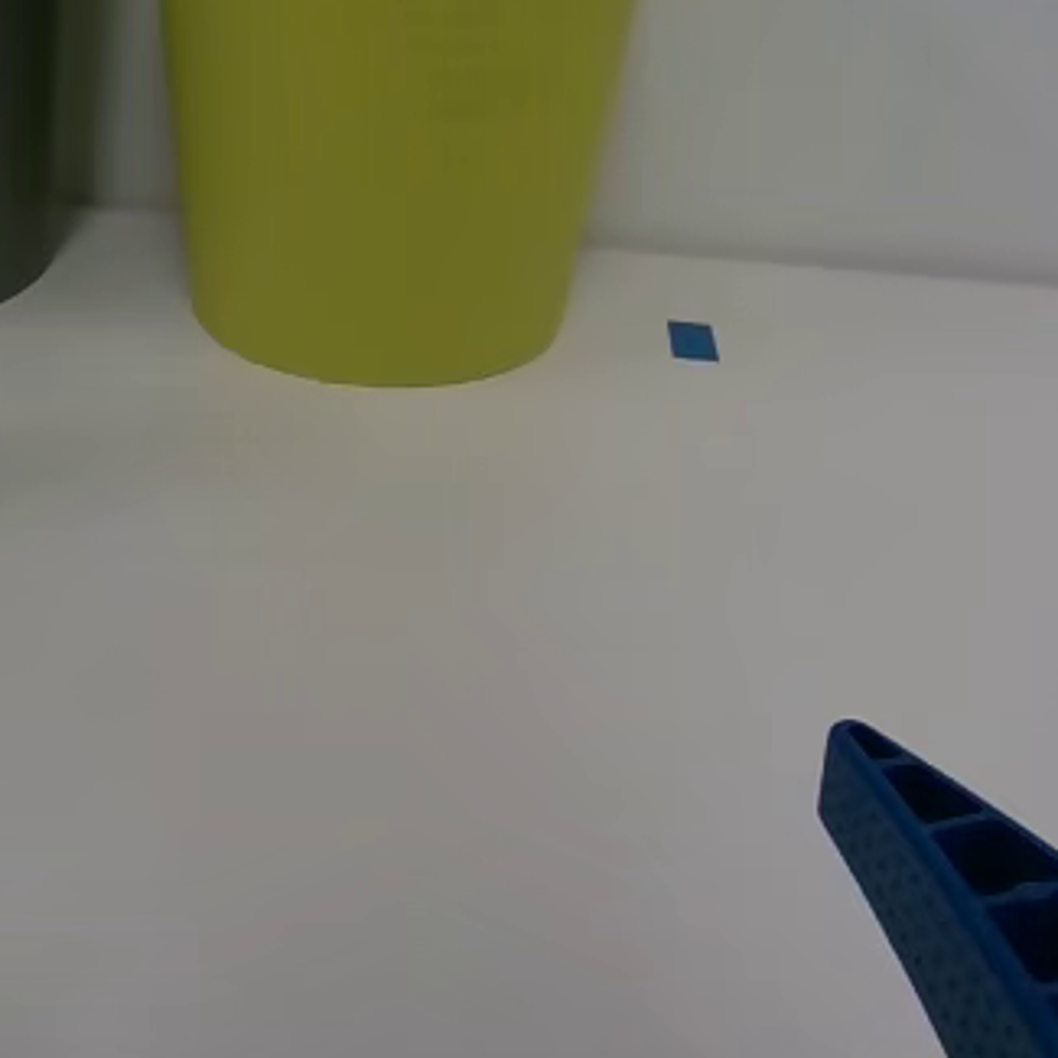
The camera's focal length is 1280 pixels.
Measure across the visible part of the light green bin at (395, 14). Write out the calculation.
Physical size ≈ 16.4 cm
Edge pixels: (168, 37), (620, 54)
Size in the image = √((620 - 168)² + (54 - 37)²) = 452 px
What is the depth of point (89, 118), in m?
0.631
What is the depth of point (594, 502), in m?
0.423
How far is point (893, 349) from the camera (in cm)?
54.4
